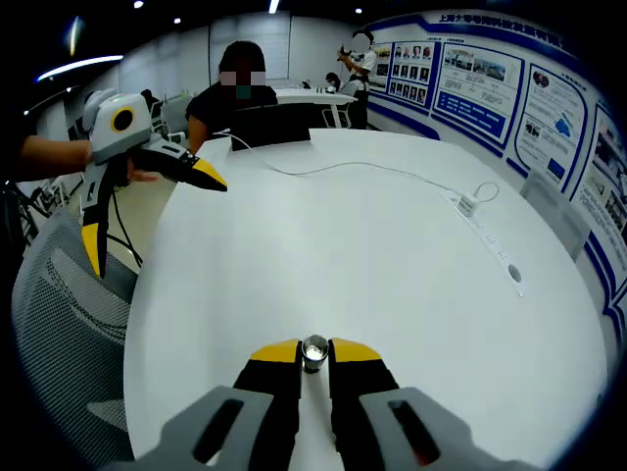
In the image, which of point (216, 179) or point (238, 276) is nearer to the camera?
point (216, 179)

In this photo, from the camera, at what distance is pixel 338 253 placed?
258 millimetres

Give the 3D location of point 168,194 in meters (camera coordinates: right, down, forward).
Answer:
(-1.541, -0.497, 1.685)

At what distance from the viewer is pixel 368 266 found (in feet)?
0.81

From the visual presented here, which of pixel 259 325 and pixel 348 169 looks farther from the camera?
pixel 348 169

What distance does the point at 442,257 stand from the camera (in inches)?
10.34

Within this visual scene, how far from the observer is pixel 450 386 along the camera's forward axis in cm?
13.9

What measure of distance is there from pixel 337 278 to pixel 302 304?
52mm

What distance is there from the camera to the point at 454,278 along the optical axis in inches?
9.33

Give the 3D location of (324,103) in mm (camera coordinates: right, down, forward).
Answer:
(77, -1393, 1726)

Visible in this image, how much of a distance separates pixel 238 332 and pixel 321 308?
8.8 cm

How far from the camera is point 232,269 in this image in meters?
0.23

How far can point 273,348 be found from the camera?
88 millimetres

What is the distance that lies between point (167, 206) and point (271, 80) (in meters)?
4.55

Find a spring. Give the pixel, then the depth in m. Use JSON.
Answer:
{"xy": [314, 350], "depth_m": 0.114}

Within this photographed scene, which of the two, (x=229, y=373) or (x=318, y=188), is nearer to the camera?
(x=229, y=373)

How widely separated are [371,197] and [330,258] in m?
0.16

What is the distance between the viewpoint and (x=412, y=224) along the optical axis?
1.020 ft
